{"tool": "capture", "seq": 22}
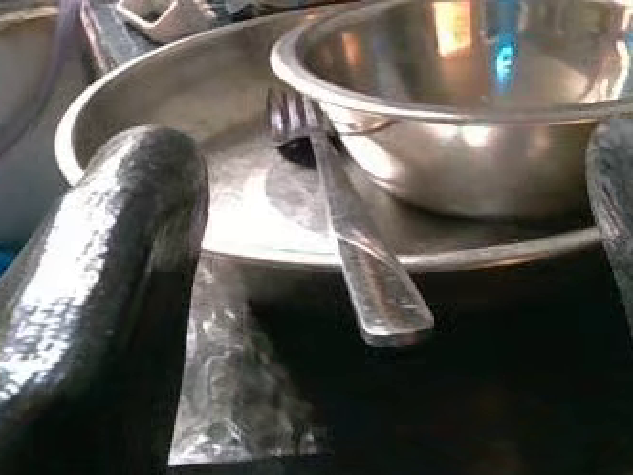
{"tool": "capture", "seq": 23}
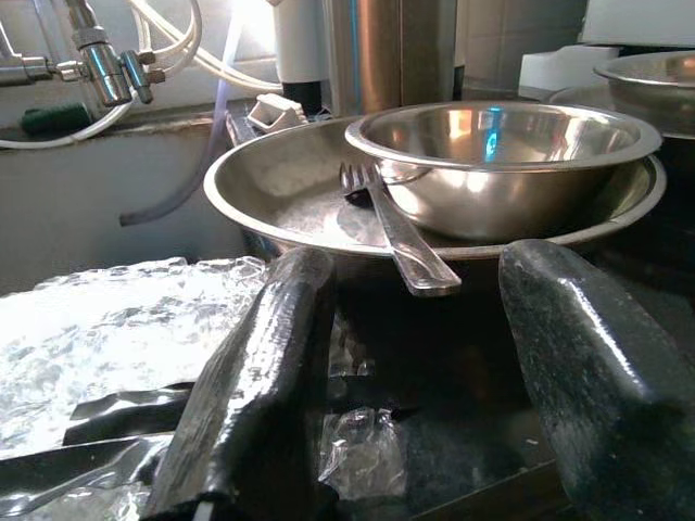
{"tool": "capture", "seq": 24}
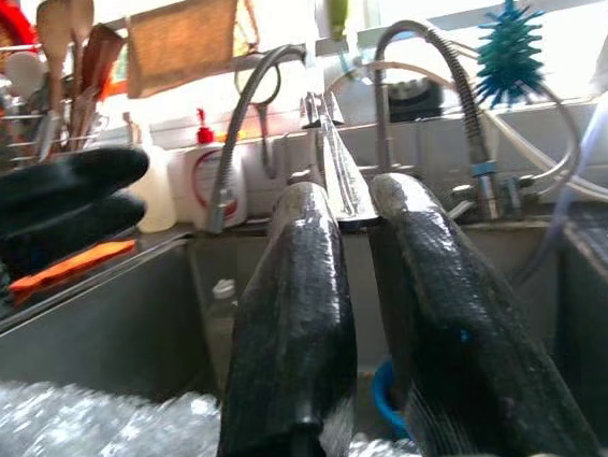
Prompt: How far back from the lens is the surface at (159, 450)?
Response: 17.9 cm.

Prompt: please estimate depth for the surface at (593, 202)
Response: 49.7 cm.

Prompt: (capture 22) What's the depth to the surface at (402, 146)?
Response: 19.6 cm.

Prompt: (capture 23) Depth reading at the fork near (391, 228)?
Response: 14.5 cm.

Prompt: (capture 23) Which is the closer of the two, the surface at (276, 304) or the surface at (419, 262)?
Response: The surface at (276, 304).

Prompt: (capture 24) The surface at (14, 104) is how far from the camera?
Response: 64.0 cm.

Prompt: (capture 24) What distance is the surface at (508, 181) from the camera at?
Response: 38.0 cm.

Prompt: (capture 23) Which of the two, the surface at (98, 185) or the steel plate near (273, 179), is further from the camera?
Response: The surface at (98, 185).

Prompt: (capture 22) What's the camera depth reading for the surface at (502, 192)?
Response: 19.2 cm.

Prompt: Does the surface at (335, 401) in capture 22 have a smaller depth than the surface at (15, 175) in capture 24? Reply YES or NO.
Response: YES.

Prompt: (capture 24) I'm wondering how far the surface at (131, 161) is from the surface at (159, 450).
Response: 13.5 cm.

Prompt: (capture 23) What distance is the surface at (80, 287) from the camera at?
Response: 13.3 cm.

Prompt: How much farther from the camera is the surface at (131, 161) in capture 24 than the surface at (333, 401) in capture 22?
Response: 6.6 cm.

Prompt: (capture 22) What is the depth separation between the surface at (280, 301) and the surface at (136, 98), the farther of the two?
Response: 8.6 cm.

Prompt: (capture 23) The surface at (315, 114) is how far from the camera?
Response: 42.5 cm.

